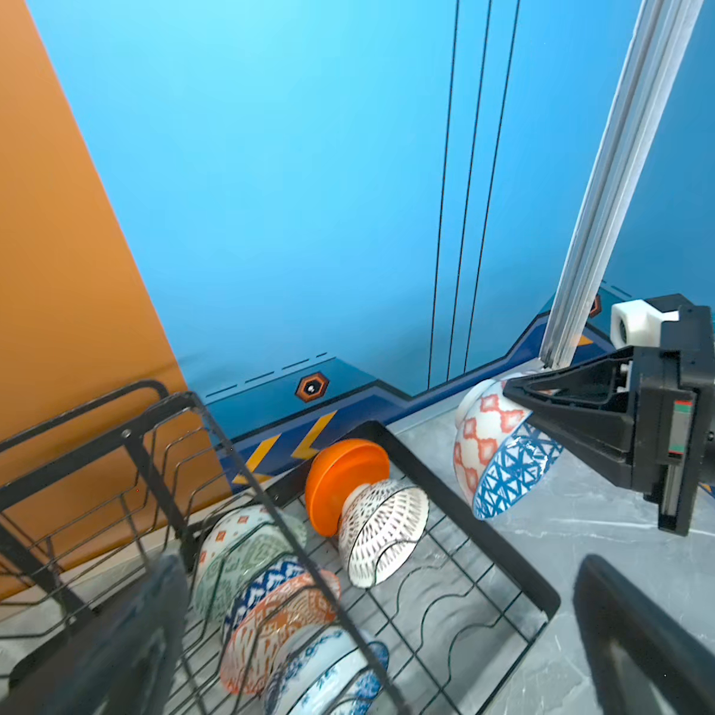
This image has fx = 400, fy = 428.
Q: How far does the TCP still need to travel forward to reach the level of the orange-patterned bowl near (283, 618)? Round it.
A: About 15 centimeters
Q: Tell me how far the end effector's fingertips are from the zigzag bowl near (269, 584). Round it.
A: About 30 centimeters
Q: Lateral shift needed to align the end effector with the diamond bowl near (478, 434)? Round it.
A: Right 7 centimeters
Q: Which is nearer the fingertip pads, the plain orange bowl near (343, 483) or the floral bowl near (326, 669)?
A: The floral bowl
Q: Identify whether the triangle bowl near (513, 477) is left or right of the gripper in the image.
A: Right
Q: What depth would a depth sensor at the camera report for the lattice bowl near (383, 532)? Round it.
A: About 43 centimeters
Q: Would the green bowl near (240, 544) remain out ahead of the end effector after it moves 32 centimeters forward?
A: No
